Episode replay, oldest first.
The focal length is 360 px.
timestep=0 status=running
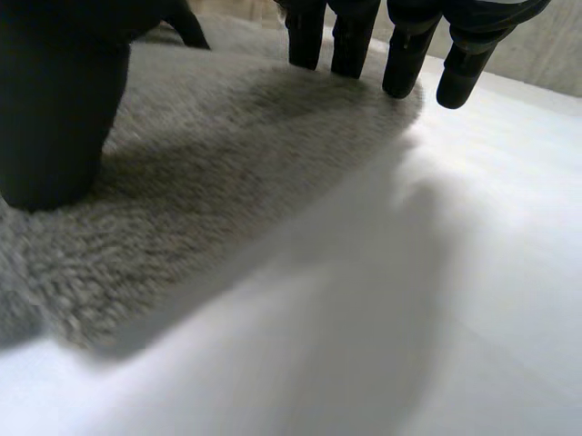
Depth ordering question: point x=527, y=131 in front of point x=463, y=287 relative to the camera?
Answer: no
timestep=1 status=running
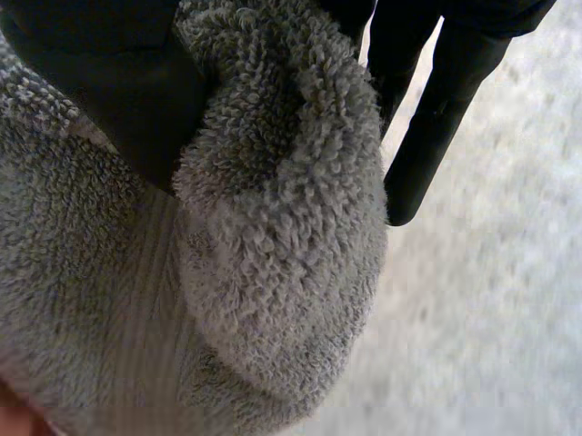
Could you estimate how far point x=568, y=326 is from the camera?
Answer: 19.1 in
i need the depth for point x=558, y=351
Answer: 18.7 in
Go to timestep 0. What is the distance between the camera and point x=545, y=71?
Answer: 20.3 in
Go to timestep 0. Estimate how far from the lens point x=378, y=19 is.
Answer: 26.4 in
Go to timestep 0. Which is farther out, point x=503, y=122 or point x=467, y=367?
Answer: point x=503, y=122
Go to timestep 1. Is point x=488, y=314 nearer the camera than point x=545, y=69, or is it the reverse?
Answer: point x=488, y=314
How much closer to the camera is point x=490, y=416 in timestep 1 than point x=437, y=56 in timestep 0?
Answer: 6.7 in
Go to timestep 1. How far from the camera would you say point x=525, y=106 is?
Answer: 23.2 in
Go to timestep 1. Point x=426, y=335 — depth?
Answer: 18.5 in
